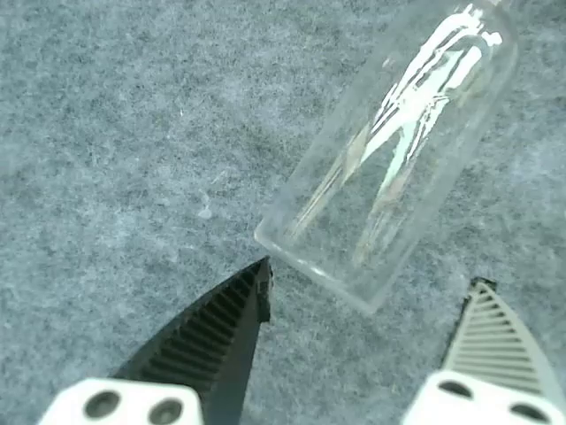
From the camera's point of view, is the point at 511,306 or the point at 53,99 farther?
the point at 53,99

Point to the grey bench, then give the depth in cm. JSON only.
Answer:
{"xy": [107, 133], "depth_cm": 14.9}

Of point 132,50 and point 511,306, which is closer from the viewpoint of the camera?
point 511,306

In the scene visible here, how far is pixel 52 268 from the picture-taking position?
0.467 feet

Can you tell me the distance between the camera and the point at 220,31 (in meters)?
0.151

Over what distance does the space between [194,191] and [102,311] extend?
0.052m

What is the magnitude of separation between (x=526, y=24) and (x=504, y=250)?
0.267 ft

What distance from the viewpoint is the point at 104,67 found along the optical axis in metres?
0.152

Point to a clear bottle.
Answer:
(397, 150)

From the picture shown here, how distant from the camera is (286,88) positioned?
0.146m

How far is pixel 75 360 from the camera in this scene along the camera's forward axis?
13.7cm

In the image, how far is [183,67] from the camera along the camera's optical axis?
150mm

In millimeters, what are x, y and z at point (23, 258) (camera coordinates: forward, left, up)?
(144, 93, -17)

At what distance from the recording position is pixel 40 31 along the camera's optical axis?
0.156 m

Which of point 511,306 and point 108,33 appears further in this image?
point 108,33

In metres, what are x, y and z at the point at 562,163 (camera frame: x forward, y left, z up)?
(0.136, -0.095, 0.016)

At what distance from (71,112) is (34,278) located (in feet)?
0.205

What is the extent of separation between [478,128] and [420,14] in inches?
1.83

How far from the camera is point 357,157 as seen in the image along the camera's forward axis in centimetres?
14.1
